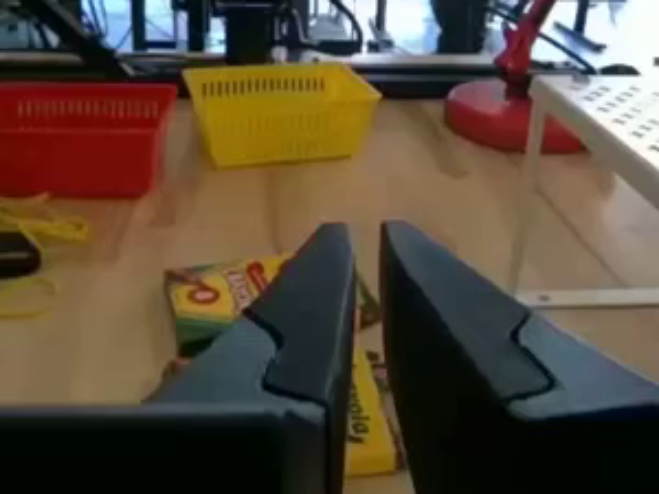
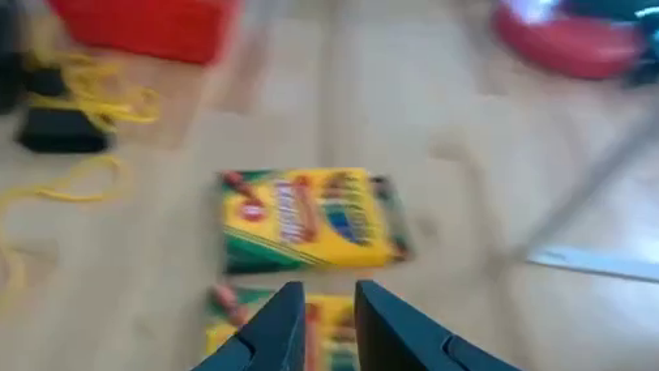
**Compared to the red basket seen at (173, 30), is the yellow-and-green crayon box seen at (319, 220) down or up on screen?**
down

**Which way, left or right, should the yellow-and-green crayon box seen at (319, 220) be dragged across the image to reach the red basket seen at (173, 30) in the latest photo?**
left

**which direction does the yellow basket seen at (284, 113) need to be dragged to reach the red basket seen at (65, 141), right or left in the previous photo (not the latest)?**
left

